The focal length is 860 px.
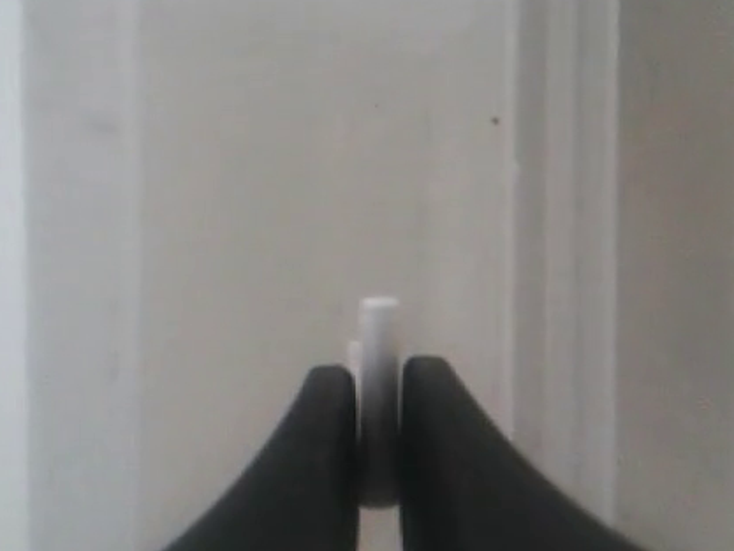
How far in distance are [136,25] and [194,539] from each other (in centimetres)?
10.6

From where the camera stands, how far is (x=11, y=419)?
0.153 m

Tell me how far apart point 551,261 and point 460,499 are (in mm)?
84

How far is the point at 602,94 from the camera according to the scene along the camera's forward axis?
0.160 metres

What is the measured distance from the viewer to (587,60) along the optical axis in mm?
160

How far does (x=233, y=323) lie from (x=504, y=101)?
64 millimetres

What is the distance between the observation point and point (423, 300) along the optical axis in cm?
15.9

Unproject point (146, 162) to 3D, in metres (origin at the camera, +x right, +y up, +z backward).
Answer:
(-0.040, 0.020, -0.155)

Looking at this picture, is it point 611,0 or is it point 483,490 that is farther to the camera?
point 611,0

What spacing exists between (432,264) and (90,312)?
0.202ft

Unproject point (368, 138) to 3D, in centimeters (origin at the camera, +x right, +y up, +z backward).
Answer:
(0.0, 2.5, -15.8)

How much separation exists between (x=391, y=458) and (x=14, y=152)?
96 mm

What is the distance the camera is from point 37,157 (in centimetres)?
15.0

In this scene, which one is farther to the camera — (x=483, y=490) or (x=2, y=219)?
(x=2, y=219)

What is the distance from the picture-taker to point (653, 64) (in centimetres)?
16.1

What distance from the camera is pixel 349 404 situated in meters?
0.110

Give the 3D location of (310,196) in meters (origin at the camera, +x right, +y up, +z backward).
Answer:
(-0.010, 0.015, -0.158)

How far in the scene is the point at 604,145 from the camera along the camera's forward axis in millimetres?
160

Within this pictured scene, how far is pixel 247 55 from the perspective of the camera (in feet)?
0.519

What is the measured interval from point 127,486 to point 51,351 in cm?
2.7

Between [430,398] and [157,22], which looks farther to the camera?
[157,22]
